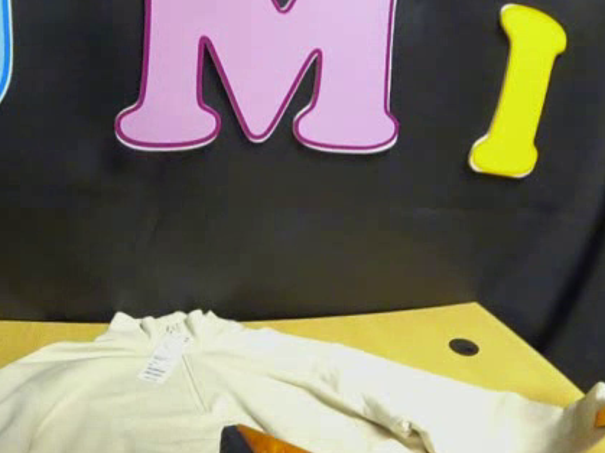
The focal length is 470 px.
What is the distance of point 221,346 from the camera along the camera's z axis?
0.626 meters

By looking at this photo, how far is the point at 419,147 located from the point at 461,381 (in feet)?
1.216

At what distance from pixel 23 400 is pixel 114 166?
0.335 metres

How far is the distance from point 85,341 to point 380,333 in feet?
1.528

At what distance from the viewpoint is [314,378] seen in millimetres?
566

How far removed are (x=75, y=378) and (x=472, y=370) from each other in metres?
0.570

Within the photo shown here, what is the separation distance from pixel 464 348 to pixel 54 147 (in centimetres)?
70.0

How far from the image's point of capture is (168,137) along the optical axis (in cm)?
50.5

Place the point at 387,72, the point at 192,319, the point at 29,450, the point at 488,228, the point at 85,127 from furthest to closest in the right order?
the point at 488,228
the point at 192,319
the point at 387,72
the point at 85,127
the point at 29,450

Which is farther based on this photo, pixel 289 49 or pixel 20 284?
pixel 20 284

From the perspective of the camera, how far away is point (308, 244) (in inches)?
25.98

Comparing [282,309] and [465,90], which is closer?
[465,90]

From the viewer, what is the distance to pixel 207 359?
588mm

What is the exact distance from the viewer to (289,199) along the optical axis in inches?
23.90

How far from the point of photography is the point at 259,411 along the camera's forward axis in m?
0.499

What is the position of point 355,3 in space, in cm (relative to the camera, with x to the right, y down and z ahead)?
(9.1, -29.6, 50.6)

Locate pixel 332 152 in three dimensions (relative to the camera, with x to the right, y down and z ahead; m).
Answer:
(0.042, -0.104, 0.584)

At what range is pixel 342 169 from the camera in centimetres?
60.5

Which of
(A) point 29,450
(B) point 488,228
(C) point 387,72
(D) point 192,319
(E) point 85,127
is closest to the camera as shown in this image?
(A) point 29,450

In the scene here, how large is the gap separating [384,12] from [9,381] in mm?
701

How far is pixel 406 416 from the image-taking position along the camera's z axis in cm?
49.9

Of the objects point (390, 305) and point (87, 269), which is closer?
point (87, 269)

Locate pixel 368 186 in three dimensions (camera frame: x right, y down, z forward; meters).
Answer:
(0.094, -0.060, 0.633)
